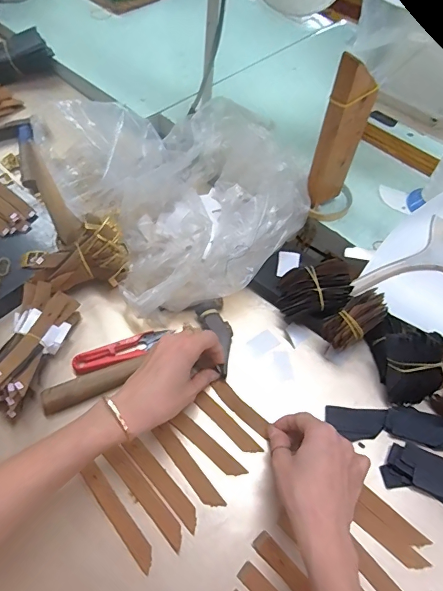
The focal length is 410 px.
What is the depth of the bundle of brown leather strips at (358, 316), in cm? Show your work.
Endpoints: (328, 343), (383, 294)
True size ≈ 8.3 cm
Apparent size = √((383 - 328)² + (343 - 294)²) = 74 px
Distance = focal length × true size / apparent size = 410 × 8.3 / 74 = 46.0 cm
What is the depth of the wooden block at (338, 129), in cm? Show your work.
Endpoints: (357, 59), (314, 207)
True size ≈ 18.9 cm
Apparent size = √((357 - 314)² + (207 - 59)²) = 154 px
Distance = focal length × true size / apparent size = 410 × 18.9 / 154 = 50.3 cm
